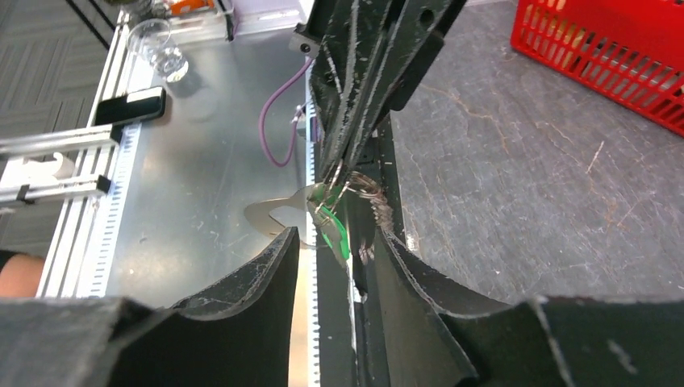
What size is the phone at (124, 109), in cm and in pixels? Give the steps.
Real size: about 15.2 cm
Opposite edges: (95, 117), (165, 100)
Size in the image = sqrt((165 - 95)^2 + (117 - 100)^2) = 72 px
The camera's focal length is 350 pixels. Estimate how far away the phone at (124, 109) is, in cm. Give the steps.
Depth = focal length * real size / size in the image = 350 * 15.2 / 72 = 73.9 cm
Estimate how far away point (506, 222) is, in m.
0.523
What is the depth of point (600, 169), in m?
0.536
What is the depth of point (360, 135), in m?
0.151
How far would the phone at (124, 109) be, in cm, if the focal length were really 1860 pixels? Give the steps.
Depth = focal length * real size / size in the image = 1860 * 15.2 / 72 = 392.7 cm
